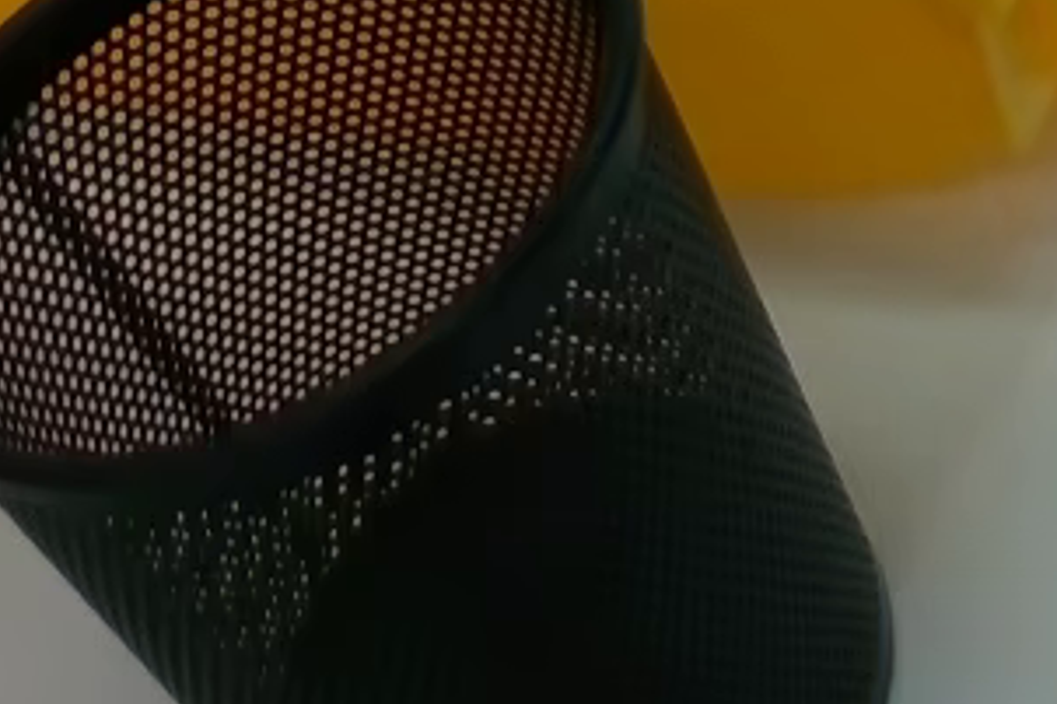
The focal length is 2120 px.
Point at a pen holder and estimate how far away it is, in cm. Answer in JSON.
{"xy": [418, 439], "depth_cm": 18.3}
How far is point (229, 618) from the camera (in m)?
0.200
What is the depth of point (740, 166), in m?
0.312
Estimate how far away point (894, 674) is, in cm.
25.9
